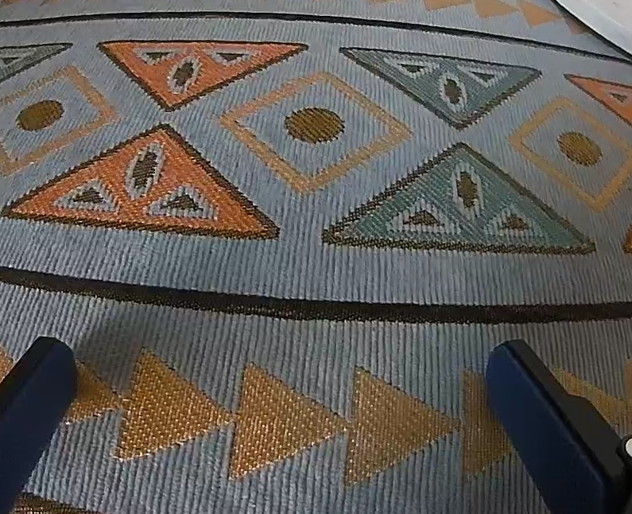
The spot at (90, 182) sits 5.3 inches from the camera.
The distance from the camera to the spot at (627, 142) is 6.3 inches.
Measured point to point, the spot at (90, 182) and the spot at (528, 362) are 5.0 inches apart.
